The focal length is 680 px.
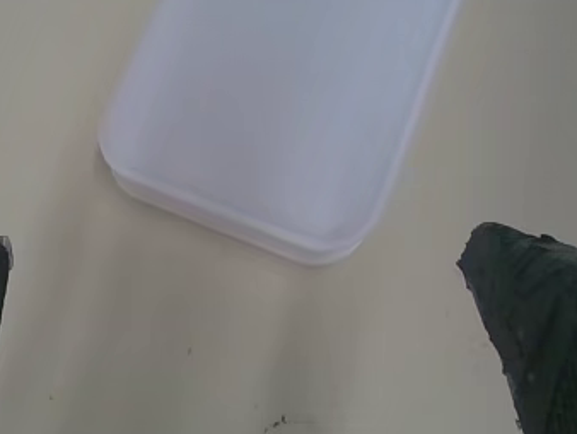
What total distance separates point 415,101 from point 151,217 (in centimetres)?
9.0

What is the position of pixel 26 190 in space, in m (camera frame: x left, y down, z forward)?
(0.086, -0.009, 0.211)

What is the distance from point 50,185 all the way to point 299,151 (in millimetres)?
81

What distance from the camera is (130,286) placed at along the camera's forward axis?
206 millimetres

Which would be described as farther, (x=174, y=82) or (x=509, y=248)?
(x=174, y=82)

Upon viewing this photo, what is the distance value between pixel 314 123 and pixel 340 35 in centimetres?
3.1

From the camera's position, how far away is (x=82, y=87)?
220mm

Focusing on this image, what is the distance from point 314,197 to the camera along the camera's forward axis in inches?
8.39

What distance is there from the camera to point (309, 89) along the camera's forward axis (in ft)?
0.719

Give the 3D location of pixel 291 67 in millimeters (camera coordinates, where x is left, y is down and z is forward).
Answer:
(0, -49, 220)

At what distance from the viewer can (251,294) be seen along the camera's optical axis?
8.17 inches

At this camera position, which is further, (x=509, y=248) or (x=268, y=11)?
(x=268, y=11)

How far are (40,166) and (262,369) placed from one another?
0.318ft

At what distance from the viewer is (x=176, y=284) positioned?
207 mm

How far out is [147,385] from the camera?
199 millimetres

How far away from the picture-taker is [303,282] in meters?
0.209

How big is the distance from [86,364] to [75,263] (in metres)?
0.032

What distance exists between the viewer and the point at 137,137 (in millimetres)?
214

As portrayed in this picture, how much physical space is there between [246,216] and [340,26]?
7.0 cm

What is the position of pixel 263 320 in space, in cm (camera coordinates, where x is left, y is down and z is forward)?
(0.8, 3.1, 20.6)
